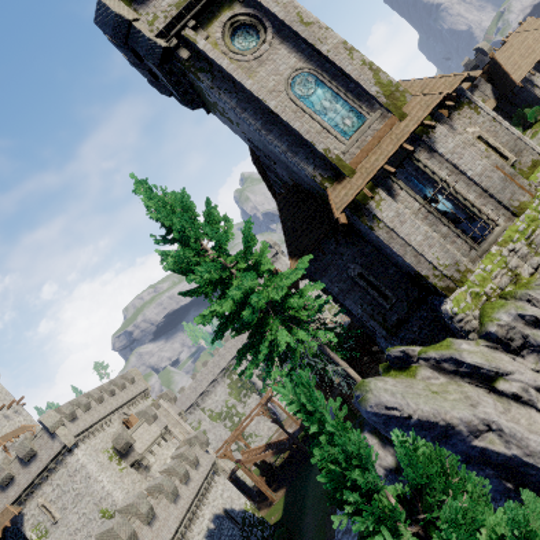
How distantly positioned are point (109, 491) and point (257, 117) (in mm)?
42209

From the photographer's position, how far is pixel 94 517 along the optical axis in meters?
47.4

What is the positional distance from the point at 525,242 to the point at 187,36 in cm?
1691

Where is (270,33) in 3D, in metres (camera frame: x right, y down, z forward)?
(0.02, -10.72, 18.54)

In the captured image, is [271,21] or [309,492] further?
[309,492]

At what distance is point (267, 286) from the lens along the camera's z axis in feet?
57.8

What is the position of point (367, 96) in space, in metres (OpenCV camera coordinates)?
(4.32, -7.68, 18.17)

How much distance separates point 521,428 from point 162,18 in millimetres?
21133

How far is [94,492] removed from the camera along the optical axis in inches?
1866

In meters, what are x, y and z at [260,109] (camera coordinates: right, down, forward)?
(-0.39, -7.27, 18.88)

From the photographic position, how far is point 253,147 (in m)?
24.0

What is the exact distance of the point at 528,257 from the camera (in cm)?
1694

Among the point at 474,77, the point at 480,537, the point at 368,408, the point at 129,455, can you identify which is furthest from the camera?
the point at 129,455

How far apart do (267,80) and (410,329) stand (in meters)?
13.1

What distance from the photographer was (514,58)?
34.9 metres

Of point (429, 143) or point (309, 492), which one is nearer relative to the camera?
point (429, 143)

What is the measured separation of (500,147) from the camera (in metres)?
20.3

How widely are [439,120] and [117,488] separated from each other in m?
46.0

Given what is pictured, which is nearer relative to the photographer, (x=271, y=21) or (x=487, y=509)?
(x=487, y=509)

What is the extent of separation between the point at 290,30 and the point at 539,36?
96.9ft

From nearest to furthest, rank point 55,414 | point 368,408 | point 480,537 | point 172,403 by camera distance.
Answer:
point 480,537, point 368,408, point 55,414, point 172,403

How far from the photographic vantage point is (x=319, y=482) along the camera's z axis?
41.8m

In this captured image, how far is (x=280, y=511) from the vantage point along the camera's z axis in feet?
159
